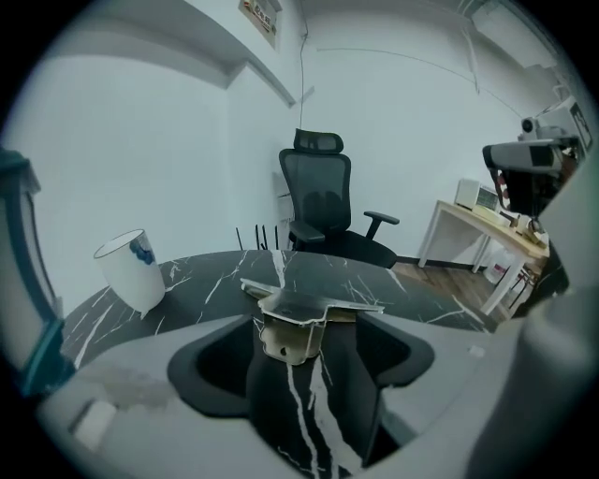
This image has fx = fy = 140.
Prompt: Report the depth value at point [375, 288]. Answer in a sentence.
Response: In camera coordinates, point [375, 288] has a depth of 6.8 inches.

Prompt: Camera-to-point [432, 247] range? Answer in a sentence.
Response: From the look of it, point [432, 247] is 47.2 inches from the camera.

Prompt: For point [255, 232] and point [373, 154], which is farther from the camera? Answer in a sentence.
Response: Between point [255, 232] and point [373, 154], the object deeper in the scene is point [373, 154].

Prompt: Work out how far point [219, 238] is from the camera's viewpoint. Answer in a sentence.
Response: The depth of point [219, 238] is 24.8 inches.

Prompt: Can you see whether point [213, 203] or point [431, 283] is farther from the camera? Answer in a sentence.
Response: When point [213, 203] and point [431, 283] are compared by camera distance, the farther is point [431, 283].

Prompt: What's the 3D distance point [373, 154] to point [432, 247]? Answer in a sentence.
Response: Measured point to point, point [373, 154] and point [432, 247] are 45.1 inches apart.

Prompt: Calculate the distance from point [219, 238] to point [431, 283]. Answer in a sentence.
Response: From point [219, 238] to point [431, 283] it is 72.2 inches.

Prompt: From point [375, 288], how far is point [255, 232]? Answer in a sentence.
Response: The vector from point [375, 288] to point [255, 232] has a length of 26.5 inches.

